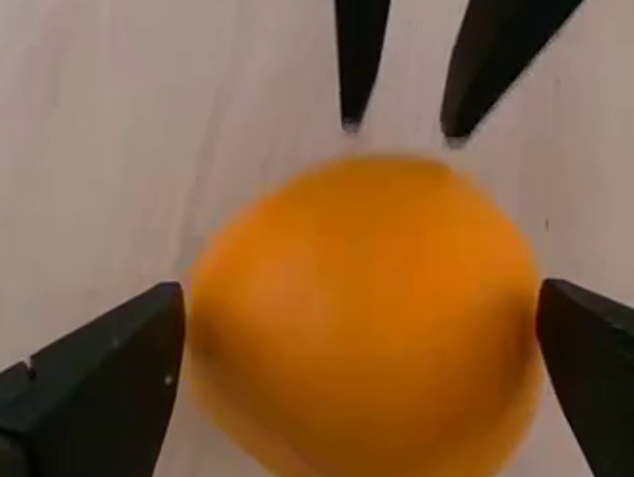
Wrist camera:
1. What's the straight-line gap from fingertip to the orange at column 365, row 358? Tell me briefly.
Close to 0.5 inches.
